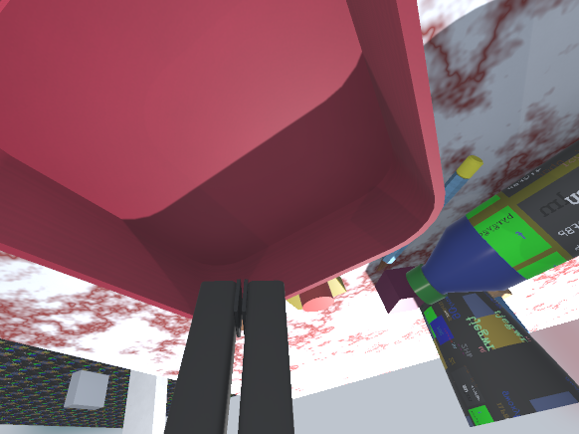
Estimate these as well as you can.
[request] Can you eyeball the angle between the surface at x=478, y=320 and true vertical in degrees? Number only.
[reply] 7
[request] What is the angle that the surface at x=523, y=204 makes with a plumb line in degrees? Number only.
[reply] 4
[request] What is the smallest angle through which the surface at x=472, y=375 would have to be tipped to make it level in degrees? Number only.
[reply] 84
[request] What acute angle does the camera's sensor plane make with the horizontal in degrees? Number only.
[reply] 49
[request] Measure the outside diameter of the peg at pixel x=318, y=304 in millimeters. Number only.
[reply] 24
